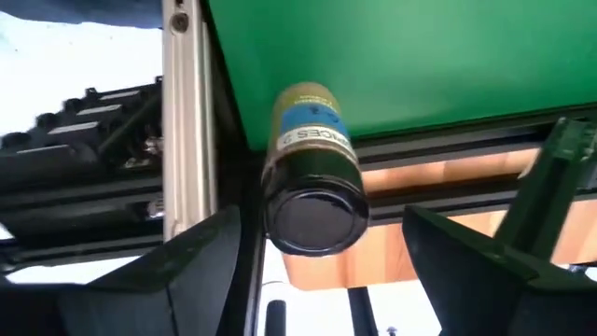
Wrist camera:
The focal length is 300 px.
Viewed through the wrist-mounted camera, the spice jar at [310, 140] is displaced vertically from the gripper's boresight by 1.8 cm up.
Looking down the gripper's axis, the fingertips are behind the spice jar at [310, 140] by 3.7 cm.
The axial distance from the jaws to the wooden strip at [443, 172] is 12.1 cm.
With respect to the gripper tips, the lateral displacement of the wooden strip at [443, 172] is 10.2 cm right.
